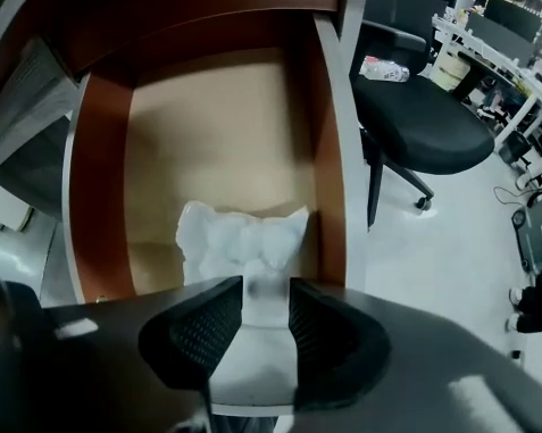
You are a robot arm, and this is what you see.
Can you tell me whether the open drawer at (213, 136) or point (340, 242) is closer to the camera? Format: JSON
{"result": "point (340, 242)"}
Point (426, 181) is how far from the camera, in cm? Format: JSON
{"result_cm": 65.8}
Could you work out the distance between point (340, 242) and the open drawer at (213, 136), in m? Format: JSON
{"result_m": 0.120}
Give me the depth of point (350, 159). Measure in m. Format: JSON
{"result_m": 0.074}
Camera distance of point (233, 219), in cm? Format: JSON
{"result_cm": 10.9}
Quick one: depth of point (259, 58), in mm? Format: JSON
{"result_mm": 116}
